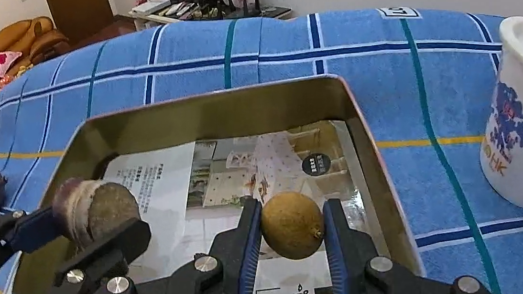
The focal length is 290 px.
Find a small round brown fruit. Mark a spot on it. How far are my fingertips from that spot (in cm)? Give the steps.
Where the fingertips would meet: at (292, 213), depth ≈ 12.9 cm
Small round brown fruit: at (292, 220), depth ≈ 10.6 cm
Forward = object depth − fingertip depth = 10.6 − 12.9 = -2.3 cm
Right of the fingertips ≈ 0.0 cm
Down from the fingertips ≈ -0.4 cm
Distance = √(forward² + right² + down²) = √((-2.3)² + 0.0² + (-0.4)²) = 2.3 cm
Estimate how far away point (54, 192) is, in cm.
14.2
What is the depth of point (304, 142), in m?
0.208
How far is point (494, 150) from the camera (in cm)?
15.2
